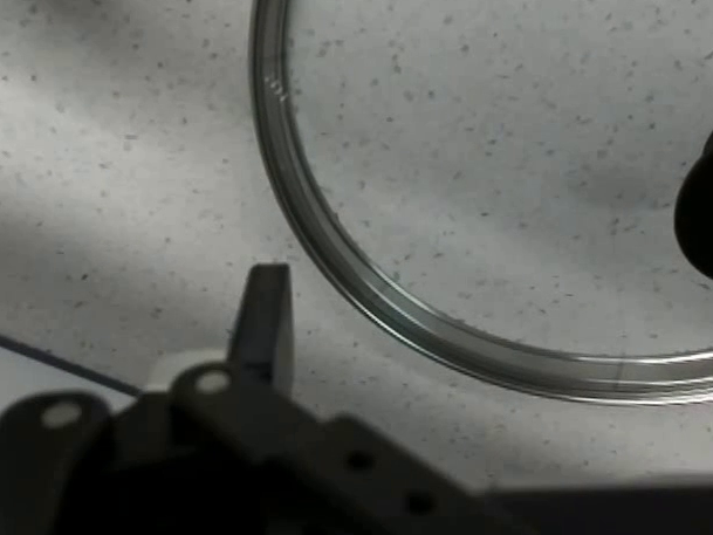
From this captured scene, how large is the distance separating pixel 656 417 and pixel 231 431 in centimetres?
30.5

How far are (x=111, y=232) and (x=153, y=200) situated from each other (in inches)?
0.88

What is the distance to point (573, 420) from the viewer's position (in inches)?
14.57

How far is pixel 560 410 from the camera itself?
36.5 centimetres

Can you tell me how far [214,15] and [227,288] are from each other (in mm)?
111

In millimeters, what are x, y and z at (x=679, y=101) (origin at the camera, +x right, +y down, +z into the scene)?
(101, -52, 263)

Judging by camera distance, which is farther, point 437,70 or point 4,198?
point 4,198

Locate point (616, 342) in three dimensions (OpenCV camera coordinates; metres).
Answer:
(0.101, 0.029, 0.337)

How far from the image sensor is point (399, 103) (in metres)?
0.265

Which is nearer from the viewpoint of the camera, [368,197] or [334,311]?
[368,197]

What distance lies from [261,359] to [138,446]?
0.070 feet

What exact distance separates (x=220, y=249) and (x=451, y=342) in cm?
9.5

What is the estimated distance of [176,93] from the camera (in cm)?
26.3

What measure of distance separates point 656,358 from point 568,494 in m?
0.265

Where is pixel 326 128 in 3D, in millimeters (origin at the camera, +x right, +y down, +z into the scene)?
(-10, -45, 271)

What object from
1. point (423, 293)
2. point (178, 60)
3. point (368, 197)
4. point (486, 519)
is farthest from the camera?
point (423, 293)

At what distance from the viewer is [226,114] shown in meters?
0.269

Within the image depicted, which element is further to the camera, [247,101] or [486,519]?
[247,101]

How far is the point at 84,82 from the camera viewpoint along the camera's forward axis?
261 mm

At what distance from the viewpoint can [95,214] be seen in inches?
11.69

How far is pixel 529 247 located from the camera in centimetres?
30.4

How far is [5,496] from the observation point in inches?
3.67

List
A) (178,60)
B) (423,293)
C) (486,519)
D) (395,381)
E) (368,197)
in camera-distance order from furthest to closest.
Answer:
1. (395,381)
2. (423,293)
3. (368,197)
4. (178,60)
5. (486,519)
